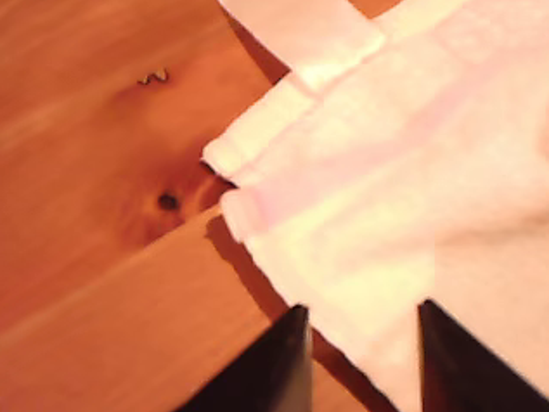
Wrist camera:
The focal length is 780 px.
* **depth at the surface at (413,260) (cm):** 20.6
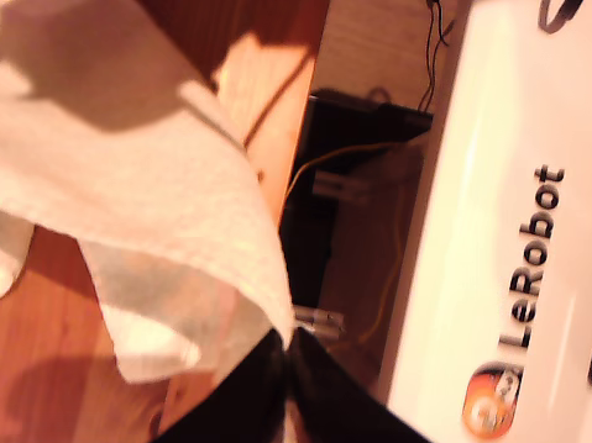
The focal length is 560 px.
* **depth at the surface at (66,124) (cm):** 21.4
